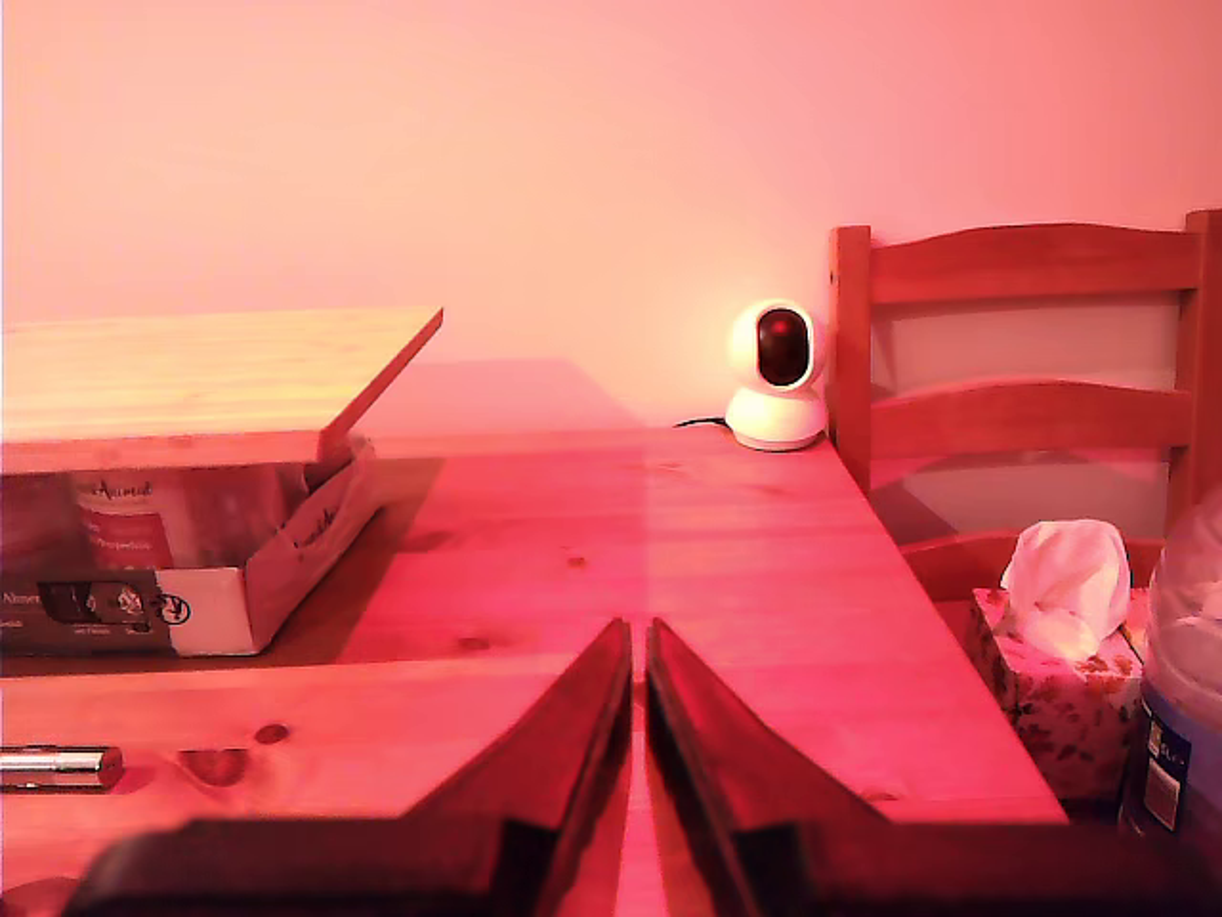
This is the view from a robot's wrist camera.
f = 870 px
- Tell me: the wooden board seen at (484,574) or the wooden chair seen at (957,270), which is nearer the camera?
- The wooden board.
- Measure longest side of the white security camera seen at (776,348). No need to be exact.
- Approx. 13 centimeters.
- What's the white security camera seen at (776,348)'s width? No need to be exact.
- Approx. 7 centimeters.
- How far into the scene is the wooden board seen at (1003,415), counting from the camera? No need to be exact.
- Approx. 81 centimeters.
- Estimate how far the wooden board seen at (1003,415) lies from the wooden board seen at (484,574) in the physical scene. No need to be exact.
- Approx. 52 centimeters.
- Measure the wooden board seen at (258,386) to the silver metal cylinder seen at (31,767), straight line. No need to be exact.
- Approx. 21 centimeters.
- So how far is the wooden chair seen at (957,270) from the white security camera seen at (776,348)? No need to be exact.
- Approx. 19 centimeters.
